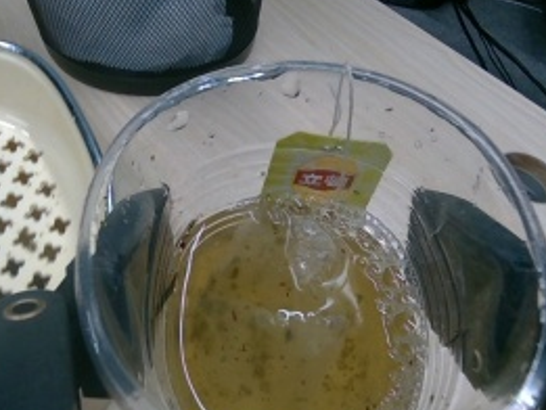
pixel [486, 130] depth value: 0.379 m
pixel [519, 70] depth value: 1.569 m
pixel [408, 47] depth value: 0.433 m
pixel [63, 28] depth value: 0.325 m
pixel [149, 1] depth value: 0.305 m
pixel [36, 210] depth value: 0.162 m
distance from camera to pixel [268, 36]: 0.416 m
range pixel [149, 1] to pixel [486, 130]: 0.282 m
